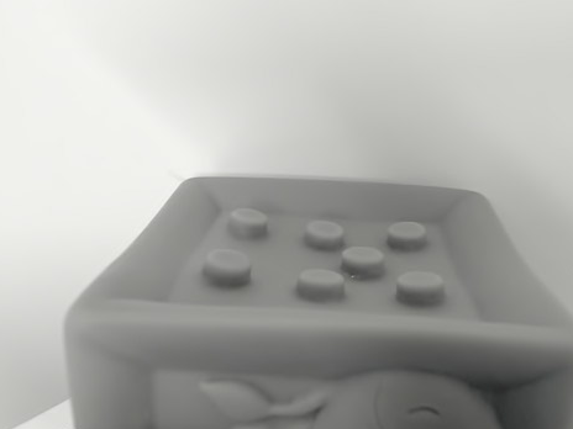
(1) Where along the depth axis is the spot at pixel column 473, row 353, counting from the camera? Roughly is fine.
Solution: Roughly 7 cm from the viewpoint.
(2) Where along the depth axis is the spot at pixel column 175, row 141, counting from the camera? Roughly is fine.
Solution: Roughly 12 cm from the viewpoint.
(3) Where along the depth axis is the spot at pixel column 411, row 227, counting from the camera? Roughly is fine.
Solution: Roughly 9 cm from the viewpoint.
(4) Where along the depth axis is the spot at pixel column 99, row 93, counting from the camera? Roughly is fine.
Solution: Roughly 11 cm from the viewpoint.
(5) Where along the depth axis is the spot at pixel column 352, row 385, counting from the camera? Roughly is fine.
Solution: Roughly 7 cm from the viewpoint.
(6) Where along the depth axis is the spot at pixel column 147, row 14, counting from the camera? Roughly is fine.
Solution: Roughly 11 cm from the viewpoint.
